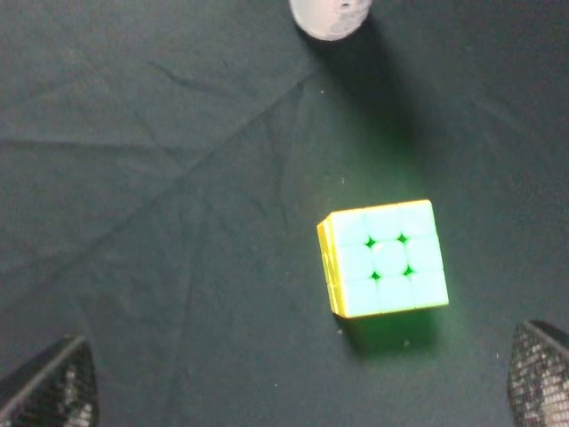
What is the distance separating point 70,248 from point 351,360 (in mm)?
187

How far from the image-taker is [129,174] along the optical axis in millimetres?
343

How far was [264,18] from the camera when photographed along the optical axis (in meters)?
0.366

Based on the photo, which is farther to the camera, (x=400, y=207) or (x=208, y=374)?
(x=208, y=374)

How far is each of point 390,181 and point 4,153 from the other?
0.803 feet

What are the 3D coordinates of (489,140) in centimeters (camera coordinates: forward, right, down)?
(36.9, 13.7, -5.0)

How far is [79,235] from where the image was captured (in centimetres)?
33.6

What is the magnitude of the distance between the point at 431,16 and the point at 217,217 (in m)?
0.203

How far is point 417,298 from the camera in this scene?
0.288 meters

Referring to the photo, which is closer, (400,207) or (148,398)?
(400,207)

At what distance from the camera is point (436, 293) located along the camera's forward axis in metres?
0.289

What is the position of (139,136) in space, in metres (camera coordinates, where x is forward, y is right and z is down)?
(0.347, -0.094, -0.050)

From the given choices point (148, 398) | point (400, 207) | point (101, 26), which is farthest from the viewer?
point (101, 26)

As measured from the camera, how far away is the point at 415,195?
1.174ft

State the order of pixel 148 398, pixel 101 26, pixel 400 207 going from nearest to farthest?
1. pixel 400 207
2. pixel 148 398
3. pixel 101 26

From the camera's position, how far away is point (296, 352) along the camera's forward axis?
1.107 ft

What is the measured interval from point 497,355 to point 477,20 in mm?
227

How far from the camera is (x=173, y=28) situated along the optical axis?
359mm

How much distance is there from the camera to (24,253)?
33.2 centimetres

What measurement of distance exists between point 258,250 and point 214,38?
0.143 meters

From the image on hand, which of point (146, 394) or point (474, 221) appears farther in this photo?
point (474, 221)

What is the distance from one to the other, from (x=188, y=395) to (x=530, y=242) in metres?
0.241

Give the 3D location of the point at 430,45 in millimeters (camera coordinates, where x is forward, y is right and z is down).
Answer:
(375, 99, -116)
